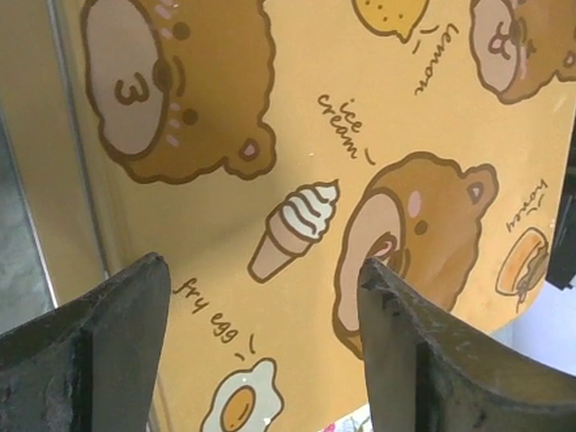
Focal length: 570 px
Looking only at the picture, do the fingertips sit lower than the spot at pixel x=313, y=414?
No
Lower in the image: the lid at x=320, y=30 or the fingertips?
The fingertips
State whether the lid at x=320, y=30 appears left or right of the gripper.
Right
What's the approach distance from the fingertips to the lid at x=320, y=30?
0.051 m
